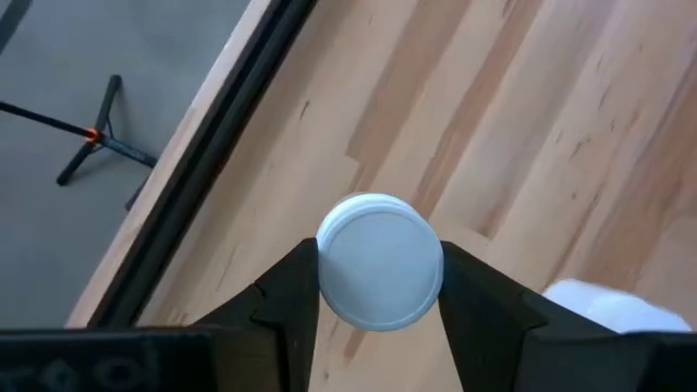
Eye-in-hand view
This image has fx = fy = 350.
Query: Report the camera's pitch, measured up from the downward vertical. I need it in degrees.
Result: Approximately 7°.
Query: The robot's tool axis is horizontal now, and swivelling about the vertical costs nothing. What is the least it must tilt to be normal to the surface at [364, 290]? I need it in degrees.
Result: Approximately 85°.
